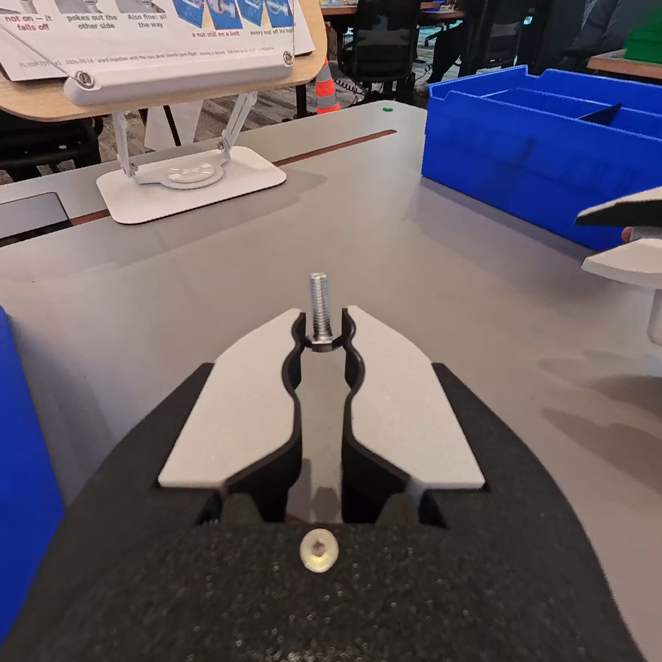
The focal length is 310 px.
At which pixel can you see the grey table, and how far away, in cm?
(415, 324), 25.5 cm

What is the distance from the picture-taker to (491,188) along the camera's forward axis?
378 mm

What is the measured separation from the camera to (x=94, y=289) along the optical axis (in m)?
0.276

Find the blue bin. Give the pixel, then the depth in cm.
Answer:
[547,155], 31.5 cm

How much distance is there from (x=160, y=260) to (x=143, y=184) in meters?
0.181

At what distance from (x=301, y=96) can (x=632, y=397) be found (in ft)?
10.024

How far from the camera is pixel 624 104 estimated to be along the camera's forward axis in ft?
1.306

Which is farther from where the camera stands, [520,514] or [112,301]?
[112,301]

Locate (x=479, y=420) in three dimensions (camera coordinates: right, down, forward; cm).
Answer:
(3.6, 2.2, 7.7)

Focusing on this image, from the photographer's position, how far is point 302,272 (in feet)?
0.978

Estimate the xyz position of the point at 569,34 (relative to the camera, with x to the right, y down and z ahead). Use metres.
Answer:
(1.229, -1.536, 1.656)

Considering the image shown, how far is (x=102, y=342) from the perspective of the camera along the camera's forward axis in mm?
236

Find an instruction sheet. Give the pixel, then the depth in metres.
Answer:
[142,19], 0.260 metres

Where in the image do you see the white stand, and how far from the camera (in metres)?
[190, 181], 0.405 metres

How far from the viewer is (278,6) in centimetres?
32.4

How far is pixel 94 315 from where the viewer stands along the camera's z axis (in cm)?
25.4

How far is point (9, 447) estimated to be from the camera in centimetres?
13.6

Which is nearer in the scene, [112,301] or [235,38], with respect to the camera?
[112,301]

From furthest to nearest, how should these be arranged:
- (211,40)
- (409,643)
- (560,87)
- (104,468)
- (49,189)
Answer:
(560,87) > (49,189) > (211,40) > (104,468) > (409,643)

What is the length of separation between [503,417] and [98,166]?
60.8 cm

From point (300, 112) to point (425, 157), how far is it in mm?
2725
